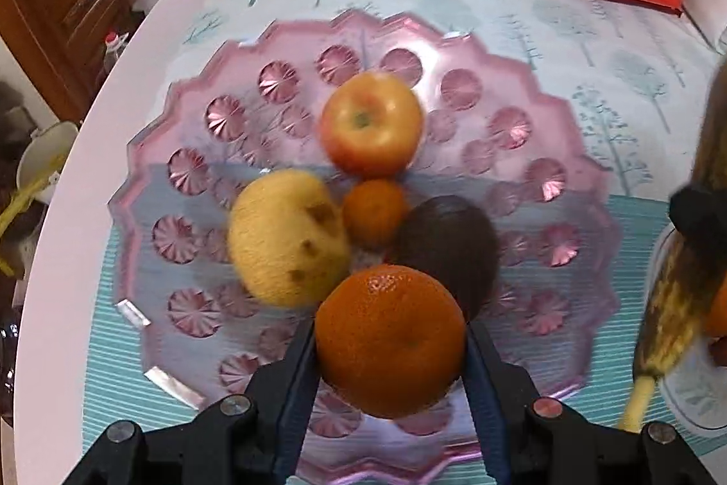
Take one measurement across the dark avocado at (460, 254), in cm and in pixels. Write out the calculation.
Physical size ~ 5.8 cm
Edge pixels: (405, 215), (496, 280)
Size in the image = sqrt((496 - 405)**2 + (280 - 215)**2) = 112 px
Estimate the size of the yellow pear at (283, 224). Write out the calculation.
Physical size ~ 6.8 cm
Edge pixels: (271, 172), (304, 307)
Size in the image = sqrt((304 - 271)**2 + (307 - 172)**2) = 139 px
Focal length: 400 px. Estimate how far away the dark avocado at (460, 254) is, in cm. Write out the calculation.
Distance = focal length * physical size / size in the image = 400 * 5.8 / 112 = 20.7 cm
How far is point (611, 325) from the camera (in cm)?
24.3
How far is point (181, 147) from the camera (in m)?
0.207
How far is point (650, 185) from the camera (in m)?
0.298
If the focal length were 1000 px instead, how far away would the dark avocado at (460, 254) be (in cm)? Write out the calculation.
Distance = focal length * physical size / size in the image = 1000 * 5.8 / 112 = 51.8 cm
